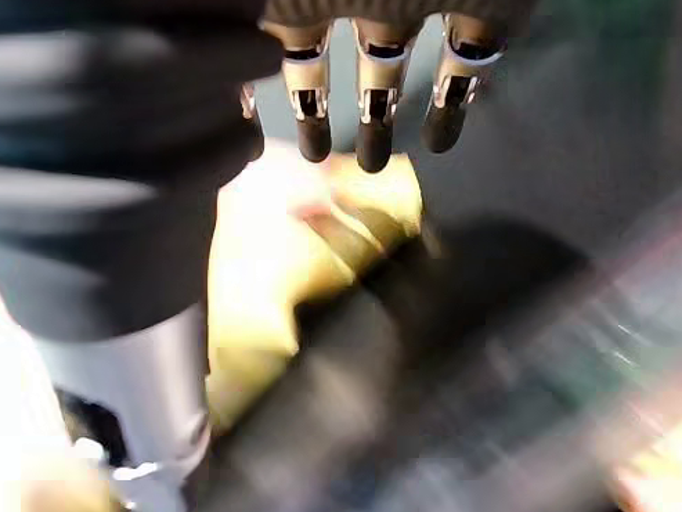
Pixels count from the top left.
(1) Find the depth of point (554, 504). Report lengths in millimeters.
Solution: It's 167 mm away.
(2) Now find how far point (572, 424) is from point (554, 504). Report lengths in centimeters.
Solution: Estimated: 3.0 cm.
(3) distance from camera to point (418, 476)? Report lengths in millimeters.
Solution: Roughly 177 mm.
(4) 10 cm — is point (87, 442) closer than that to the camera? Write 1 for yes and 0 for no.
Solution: 1
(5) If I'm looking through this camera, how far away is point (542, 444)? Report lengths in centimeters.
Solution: Maybe 17.3 cm.
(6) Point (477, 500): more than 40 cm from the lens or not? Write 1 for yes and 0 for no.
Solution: 0
